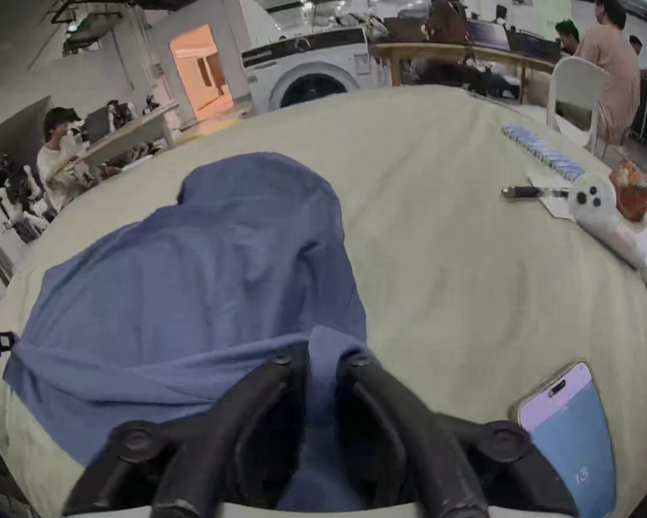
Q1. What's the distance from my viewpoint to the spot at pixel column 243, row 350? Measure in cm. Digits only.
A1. 12.1

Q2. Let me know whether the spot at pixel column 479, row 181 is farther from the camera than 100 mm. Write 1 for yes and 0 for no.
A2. 1

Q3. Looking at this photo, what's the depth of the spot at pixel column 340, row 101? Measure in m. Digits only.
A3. 0.636

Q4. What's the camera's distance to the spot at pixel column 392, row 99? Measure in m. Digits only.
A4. 0.550

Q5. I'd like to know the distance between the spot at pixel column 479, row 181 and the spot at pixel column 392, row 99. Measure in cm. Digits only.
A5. 47.5

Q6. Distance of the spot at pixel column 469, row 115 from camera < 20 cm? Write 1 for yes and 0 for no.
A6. 0

